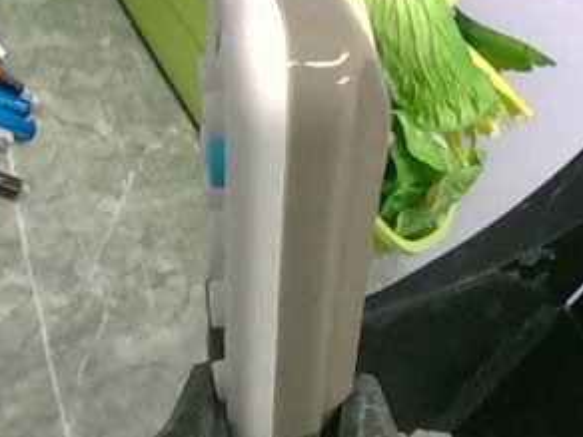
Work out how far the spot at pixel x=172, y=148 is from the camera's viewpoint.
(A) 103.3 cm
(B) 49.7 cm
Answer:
B
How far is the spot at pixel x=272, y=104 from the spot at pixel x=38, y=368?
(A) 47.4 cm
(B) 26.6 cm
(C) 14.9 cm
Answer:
B
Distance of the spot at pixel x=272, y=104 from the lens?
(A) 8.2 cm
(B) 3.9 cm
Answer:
A
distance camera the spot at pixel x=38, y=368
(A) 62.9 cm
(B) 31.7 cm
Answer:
B
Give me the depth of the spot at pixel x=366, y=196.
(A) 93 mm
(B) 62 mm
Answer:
A
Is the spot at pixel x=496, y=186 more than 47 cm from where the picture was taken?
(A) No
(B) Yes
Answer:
B
